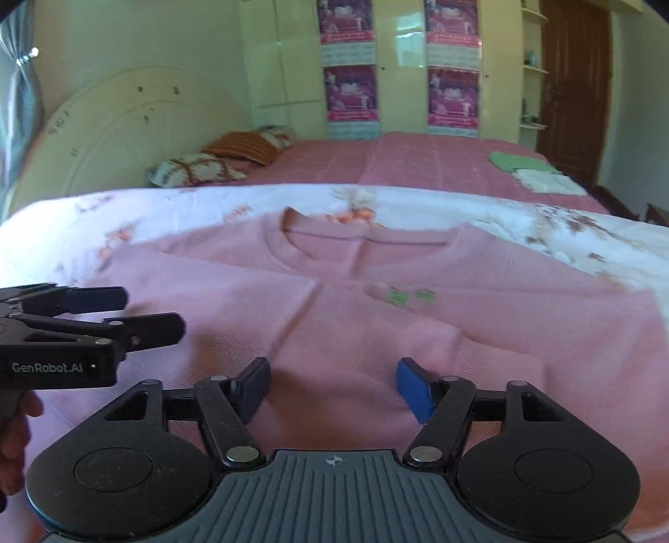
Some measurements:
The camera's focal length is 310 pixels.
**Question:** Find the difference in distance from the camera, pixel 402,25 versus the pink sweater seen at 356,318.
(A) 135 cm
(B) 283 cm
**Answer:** (A) 135 cm

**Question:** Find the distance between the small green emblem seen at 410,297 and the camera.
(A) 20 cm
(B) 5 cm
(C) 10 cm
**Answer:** (A) 20 cm

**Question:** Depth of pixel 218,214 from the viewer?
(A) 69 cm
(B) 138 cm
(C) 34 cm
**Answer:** (C) 34 cm

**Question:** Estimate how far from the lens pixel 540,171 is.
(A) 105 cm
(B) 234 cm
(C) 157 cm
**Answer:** (A) 105 cm

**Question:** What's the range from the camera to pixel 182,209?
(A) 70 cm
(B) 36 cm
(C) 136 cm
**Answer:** (B) 36 cm

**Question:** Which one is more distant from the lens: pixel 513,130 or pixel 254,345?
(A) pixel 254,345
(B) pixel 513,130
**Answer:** (B) pixel 513,130

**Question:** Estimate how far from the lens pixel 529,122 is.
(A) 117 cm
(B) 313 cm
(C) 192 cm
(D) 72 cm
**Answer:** (C) 192 cm

